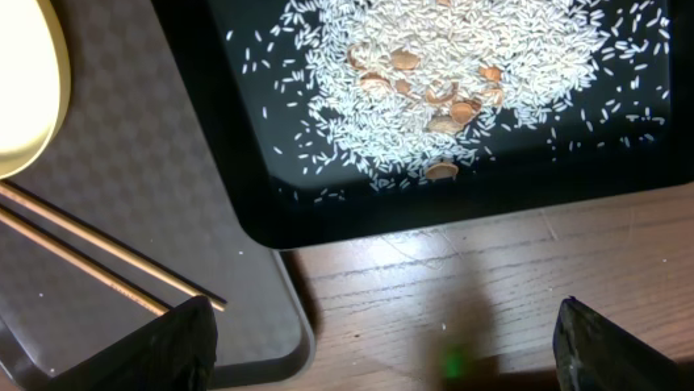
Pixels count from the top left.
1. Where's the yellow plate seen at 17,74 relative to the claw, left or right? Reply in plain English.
To center on the yellow plate seen at 17,74, the arm must translate left.
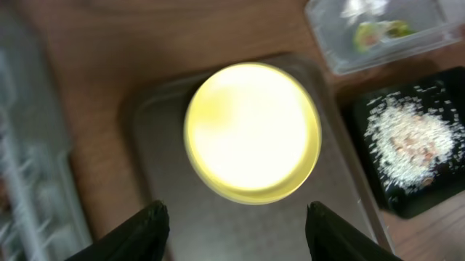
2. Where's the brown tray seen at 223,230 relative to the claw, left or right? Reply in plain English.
To center on the brown tray seen at 223,230, the arm must translate left.
